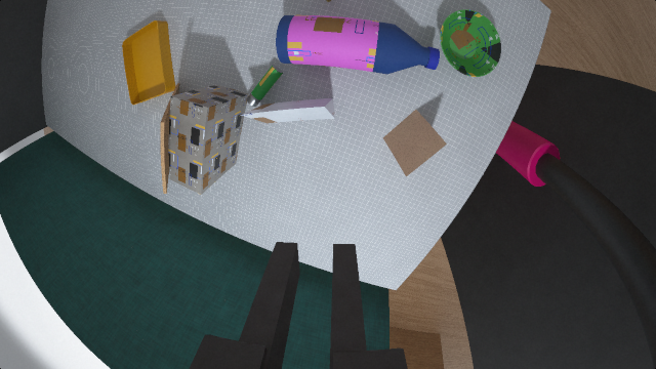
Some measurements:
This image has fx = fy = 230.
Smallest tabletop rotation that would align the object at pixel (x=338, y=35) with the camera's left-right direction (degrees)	6
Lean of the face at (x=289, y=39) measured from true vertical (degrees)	84
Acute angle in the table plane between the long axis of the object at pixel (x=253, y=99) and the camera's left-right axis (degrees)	47
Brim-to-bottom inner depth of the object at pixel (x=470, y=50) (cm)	3
